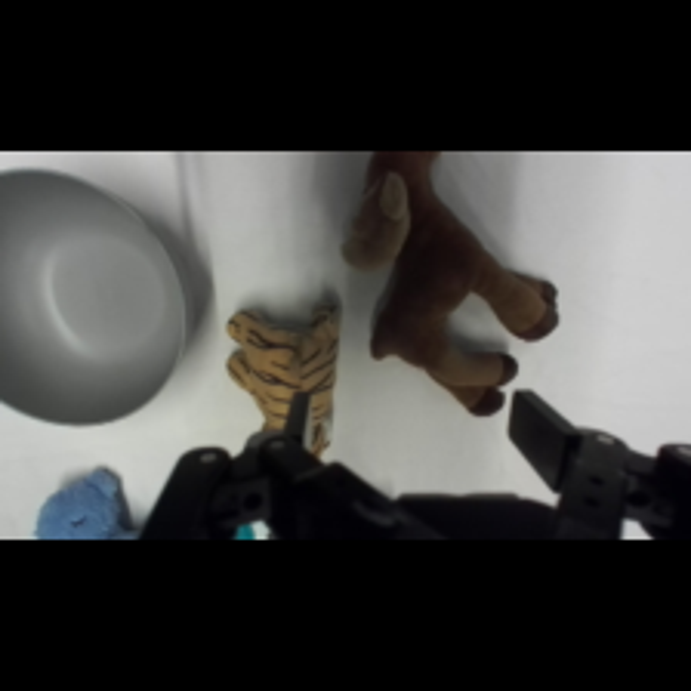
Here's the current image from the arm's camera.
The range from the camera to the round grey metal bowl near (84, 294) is 31 cm.
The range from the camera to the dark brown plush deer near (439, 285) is 25 cm.
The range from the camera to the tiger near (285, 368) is 25 cm.
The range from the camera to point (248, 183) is 28 cm.
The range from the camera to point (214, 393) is 33 cm.
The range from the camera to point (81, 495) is 33 cm.
